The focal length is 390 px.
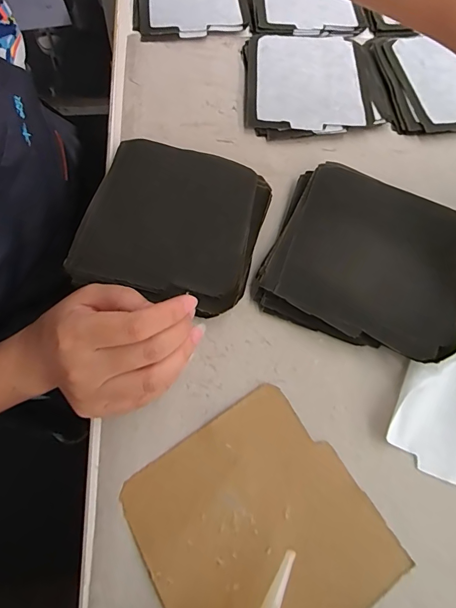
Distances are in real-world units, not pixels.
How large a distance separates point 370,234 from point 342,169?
0.067m

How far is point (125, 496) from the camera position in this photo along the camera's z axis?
0.278 metres

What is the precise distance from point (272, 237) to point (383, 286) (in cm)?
9.3

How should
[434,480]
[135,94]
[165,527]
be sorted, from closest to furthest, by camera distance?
[165,527] → [434,480] → [135,94]

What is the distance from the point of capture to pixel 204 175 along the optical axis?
339 millimetres

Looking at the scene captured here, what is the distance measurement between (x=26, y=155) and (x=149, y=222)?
11.1cm

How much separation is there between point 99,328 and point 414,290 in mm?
235

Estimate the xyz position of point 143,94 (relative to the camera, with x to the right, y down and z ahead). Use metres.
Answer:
(-0.088, -0.220, 0.362)

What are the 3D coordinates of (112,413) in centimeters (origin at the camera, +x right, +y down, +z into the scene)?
(-7.8, 6.6, 27.4)

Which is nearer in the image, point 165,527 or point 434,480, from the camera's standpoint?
point 165,527

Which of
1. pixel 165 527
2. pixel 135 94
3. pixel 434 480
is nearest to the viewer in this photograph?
pixel 165 527

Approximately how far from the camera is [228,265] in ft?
1.036

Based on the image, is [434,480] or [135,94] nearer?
[434,480]

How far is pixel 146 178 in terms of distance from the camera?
329 millimetres

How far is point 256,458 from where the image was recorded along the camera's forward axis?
0.294 meters

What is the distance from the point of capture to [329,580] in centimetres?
28.0

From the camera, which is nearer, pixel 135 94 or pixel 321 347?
pixel 321 347

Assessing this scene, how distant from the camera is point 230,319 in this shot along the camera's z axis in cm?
31.7

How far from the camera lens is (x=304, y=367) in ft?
1.038

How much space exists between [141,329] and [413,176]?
0.297 metres

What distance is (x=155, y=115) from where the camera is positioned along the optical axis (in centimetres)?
35.6

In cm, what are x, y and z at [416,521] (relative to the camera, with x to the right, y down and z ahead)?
(11.5, 12.8, 29.7)

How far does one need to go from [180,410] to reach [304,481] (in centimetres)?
9.2
